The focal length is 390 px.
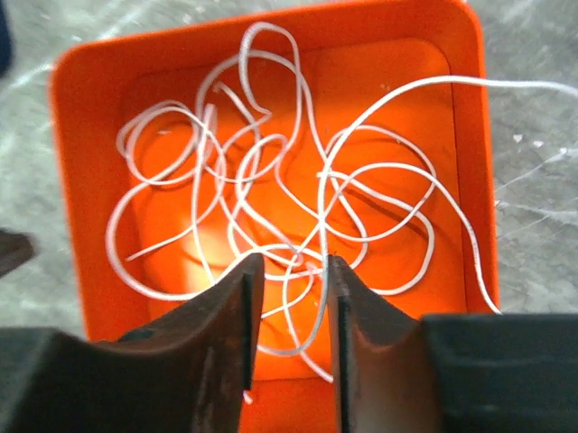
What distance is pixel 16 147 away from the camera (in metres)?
0.245

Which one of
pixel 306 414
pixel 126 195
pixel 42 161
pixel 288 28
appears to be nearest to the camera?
pixel 288 28

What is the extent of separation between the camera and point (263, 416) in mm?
196

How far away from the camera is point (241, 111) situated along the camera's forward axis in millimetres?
217

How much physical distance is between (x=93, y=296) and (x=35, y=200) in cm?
9.8

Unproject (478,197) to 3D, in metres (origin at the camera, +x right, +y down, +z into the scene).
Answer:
(0.082, -0.008, 0.166)

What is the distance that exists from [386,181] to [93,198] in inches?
5.85

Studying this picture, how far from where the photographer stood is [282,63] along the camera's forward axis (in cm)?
21.1

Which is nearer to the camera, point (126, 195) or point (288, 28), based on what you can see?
point (288, 28)

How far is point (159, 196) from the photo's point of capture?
230 millimetres

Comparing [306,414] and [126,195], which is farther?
[126,195]

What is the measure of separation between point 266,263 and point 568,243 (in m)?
0.164

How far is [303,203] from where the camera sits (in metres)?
0.218

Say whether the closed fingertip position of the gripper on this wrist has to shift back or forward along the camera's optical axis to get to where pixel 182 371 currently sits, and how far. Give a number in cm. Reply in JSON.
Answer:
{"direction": "back", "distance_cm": 8.3}

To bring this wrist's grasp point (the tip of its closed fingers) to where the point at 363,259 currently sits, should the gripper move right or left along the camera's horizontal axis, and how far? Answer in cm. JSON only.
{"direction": "right", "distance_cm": 3.9}

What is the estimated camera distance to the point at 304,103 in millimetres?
211

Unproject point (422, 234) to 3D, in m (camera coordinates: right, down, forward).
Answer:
(0.072, 0.010, 0.209)

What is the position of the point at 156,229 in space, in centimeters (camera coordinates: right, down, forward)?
(-7.7, 0.8, 23.3)

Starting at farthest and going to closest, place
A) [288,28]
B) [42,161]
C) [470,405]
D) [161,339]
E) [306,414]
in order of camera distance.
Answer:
[42,161]
[306,414]
[288,28]
[161,339]
[470,405]

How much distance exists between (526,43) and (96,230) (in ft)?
0.773

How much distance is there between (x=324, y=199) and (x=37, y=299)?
0.192 meters

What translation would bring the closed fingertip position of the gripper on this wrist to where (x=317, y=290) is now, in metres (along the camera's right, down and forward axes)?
(0.014, 0.024, 0.073)

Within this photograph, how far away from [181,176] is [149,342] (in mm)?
169

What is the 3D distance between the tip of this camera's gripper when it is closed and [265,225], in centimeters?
7.5

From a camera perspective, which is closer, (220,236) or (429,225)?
(429,225)

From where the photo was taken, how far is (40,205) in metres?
0.246

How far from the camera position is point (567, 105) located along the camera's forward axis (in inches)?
7.59
